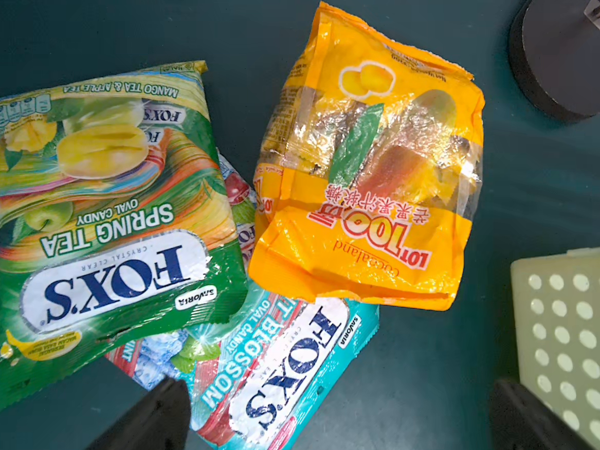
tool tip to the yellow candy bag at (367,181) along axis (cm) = 14.4
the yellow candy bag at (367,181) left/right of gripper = right
